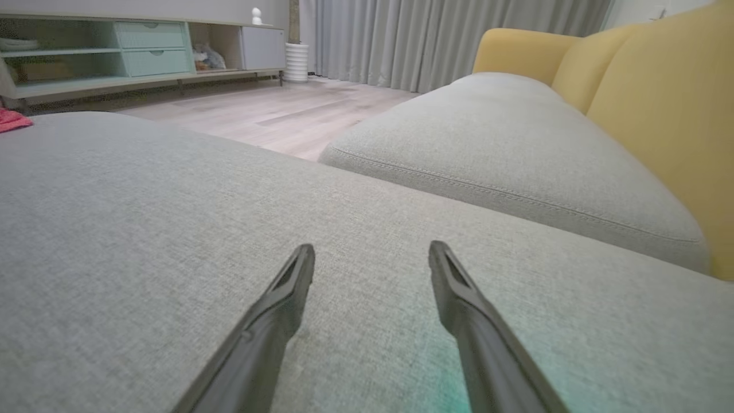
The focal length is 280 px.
Give me the depth of the spot at column 676, row 237. 31.4 centimetres
Camera-to-spot at column 306, row 175 range? 23.4 centimetres
Depth of the spot at column 541, row 100 from the viewer? 88.7 centimetres
Am I right that the spot at column 179, row 361 is closer to the camera than the spot at column 532, row 267, or not? Write 1 for yes and 0 for no. 1
how far away is the spot at column 535, row 24 from the camera in this shot 265.0 centimetres
